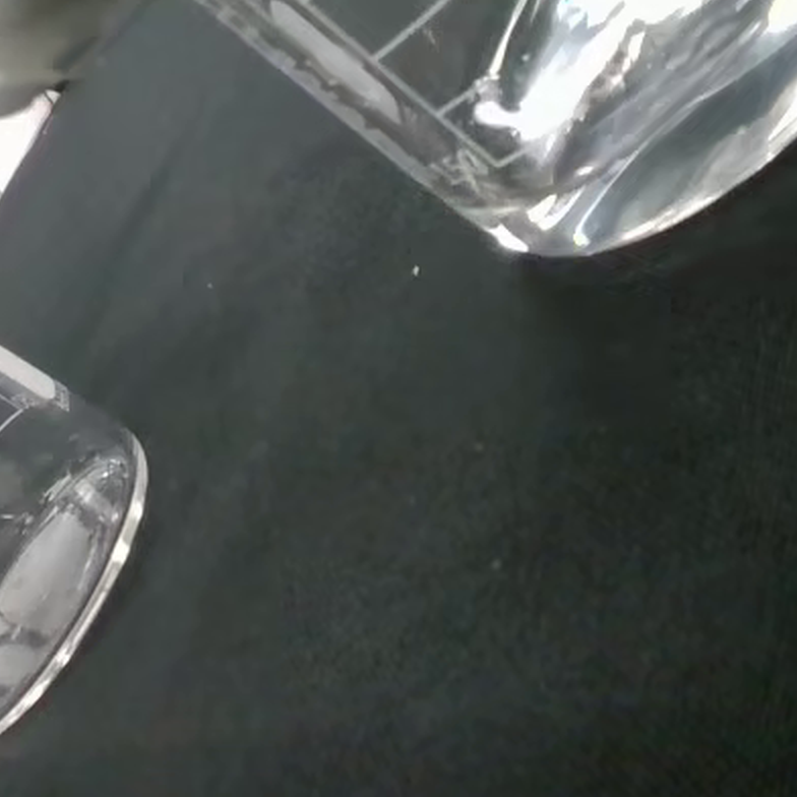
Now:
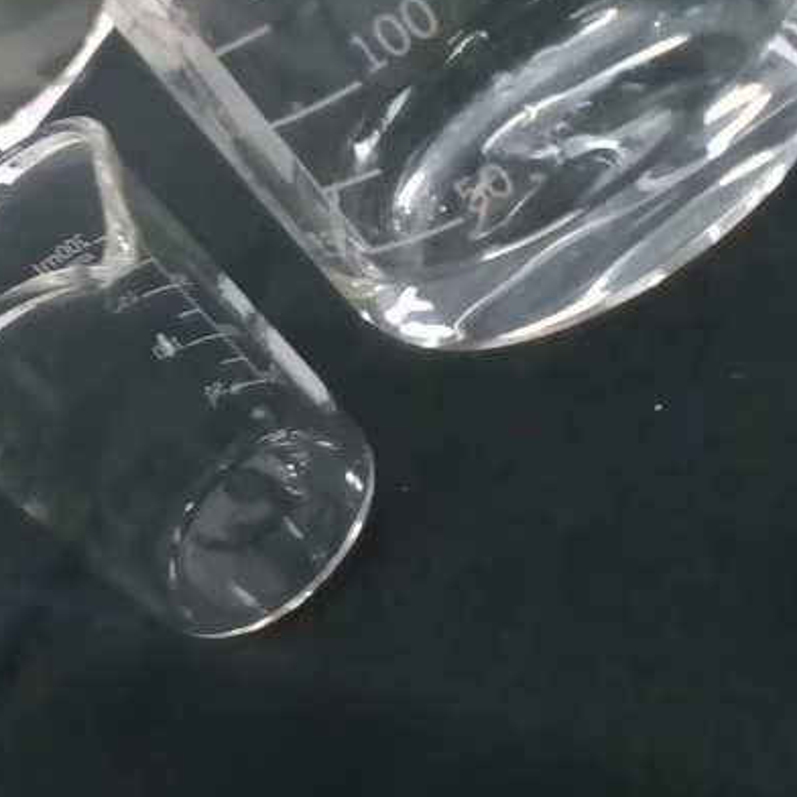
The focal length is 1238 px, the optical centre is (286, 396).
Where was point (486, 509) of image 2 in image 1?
[247, 467]
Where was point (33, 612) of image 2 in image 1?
out of view
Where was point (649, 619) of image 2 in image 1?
[400, 524]
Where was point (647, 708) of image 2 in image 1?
[394, 644]
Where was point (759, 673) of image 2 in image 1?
[520, 542]
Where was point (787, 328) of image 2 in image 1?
hidden
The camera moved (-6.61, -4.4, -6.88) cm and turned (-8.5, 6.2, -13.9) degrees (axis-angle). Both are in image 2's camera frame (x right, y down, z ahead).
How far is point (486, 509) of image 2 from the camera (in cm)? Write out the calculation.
Match in image 1: (247, 467)
Lens distortion: small
Corrected for the turn = (247, 467) rotated by (8.5, -6.2, 13.9) degrees = (119, 256)
Parallax in x = 119 - 486 = -367 px
Pixels from centre = 119 - 286 = -167 px
Depth = (focal length * move right - pixels from centre * move ahead) / parallax = (1238 * (-6.61) - (-167) * (-6.88)) / (-367) = (-8183.18 - 1148.96) / (-367) = -9332.14 / (-367) = 25.4 cm
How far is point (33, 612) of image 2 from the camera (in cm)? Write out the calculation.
Match in image 1: out of view, so can't triangulate
Estimated depth ≈ 32.8 cm
